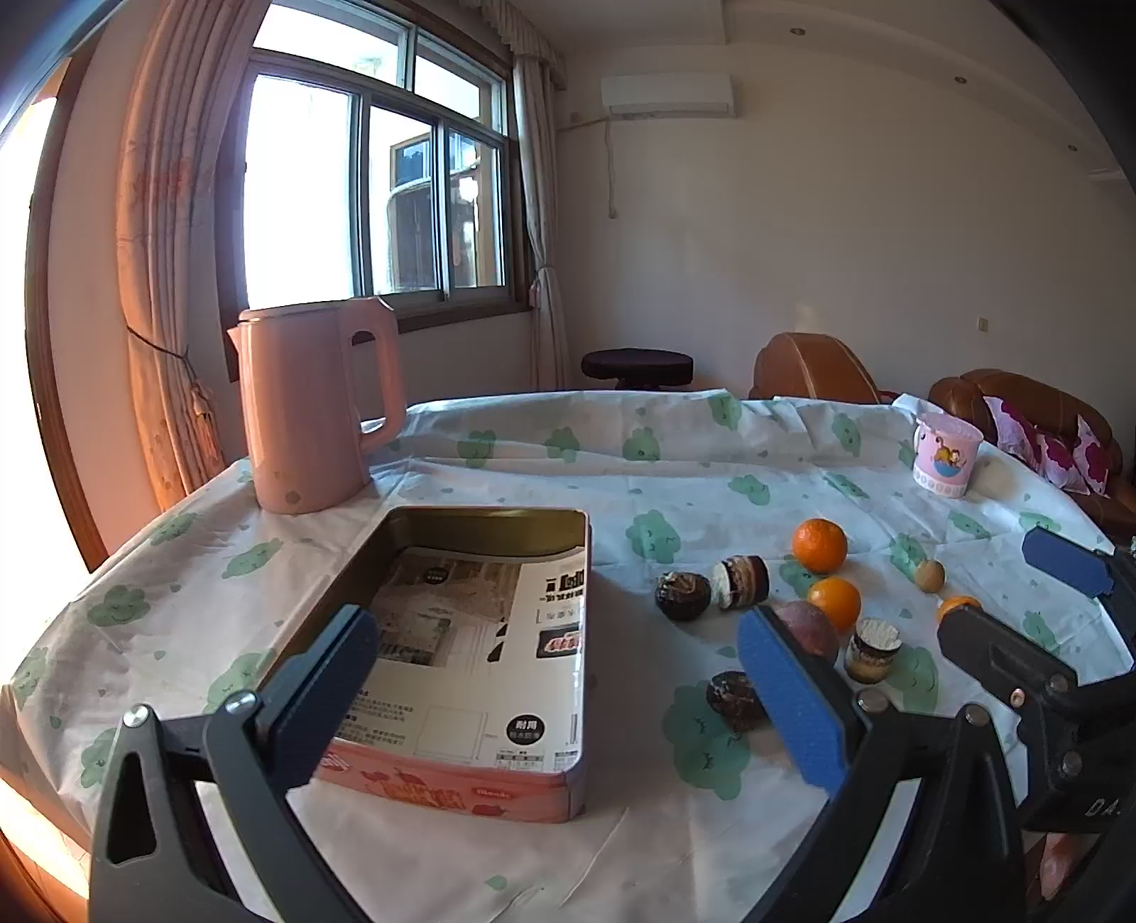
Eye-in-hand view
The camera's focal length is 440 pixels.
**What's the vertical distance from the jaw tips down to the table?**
4.0 inches

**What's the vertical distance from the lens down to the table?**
7.5 inches

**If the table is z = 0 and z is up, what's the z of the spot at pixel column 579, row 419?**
1.4 inches

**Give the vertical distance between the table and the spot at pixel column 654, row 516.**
0.0 inches

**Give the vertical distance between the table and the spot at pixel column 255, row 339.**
7.2 inches

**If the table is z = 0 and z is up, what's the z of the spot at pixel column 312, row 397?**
4.4 inches

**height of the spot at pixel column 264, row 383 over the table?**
5.3 inches

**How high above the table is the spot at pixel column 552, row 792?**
1.3 inches

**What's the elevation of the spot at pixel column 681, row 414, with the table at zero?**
1.6 inches

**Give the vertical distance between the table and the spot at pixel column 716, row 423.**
1.4 inches

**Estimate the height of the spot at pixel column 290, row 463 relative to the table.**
2.0 inches

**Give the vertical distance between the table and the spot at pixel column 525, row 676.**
0.0 inches

